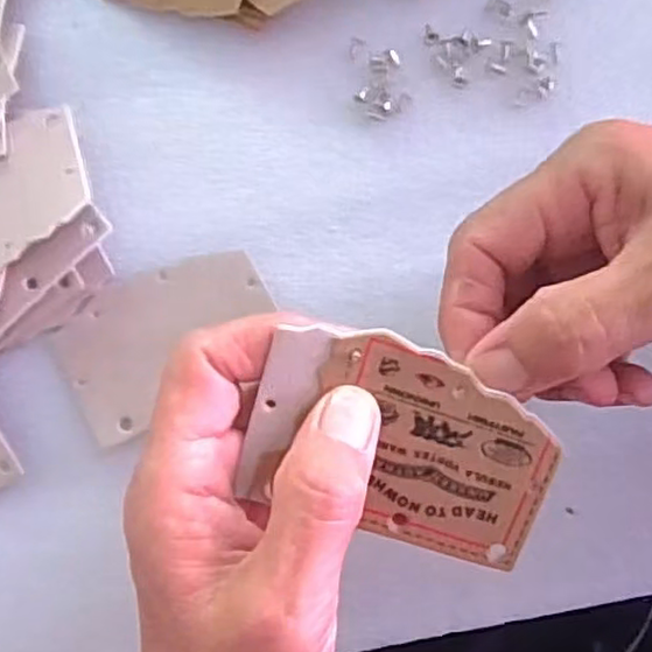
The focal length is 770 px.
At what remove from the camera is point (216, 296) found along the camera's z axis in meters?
0.302

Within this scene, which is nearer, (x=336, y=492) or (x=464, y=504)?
(x=336, y=492)

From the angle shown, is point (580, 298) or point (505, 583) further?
point (505, 583)

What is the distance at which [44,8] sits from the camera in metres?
0.331

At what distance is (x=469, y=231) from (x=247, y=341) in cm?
6.9

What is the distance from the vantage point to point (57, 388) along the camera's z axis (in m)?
0.311

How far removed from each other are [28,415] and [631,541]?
0.235 meters

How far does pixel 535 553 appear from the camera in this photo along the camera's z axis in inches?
10.77

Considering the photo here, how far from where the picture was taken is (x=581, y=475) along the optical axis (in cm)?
27.4

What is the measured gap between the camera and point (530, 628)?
0.390 meters

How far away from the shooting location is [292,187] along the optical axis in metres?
0.308

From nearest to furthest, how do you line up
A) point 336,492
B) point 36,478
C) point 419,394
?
point 336,492, point 419,394, point 36,478

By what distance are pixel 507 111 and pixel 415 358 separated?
0.432ft

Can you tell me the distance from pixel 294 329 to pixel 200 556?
0.206 feet

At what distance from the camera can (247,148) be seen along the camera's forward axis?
0.312 meters

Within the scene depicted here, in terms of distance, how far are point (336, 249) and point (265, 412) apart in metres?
0.108

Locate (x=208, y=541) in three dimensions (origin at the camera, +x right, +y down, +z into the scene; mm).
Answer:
(-30, 55, 192)

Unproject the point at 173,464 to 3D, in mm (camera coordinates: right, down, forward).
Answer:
(-38, 35, 195)

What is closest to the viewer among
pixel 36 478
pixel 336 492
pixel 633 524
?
pixel 336 492

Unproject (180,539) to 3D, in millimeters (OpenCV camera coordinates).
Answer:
(-36, 53, 189)

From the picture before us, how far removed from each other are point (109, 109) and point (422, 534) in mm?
209

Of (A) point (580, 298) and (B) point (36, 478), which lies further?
(B) point (36, 478)

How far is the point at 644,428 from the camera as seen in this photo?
27.3cm
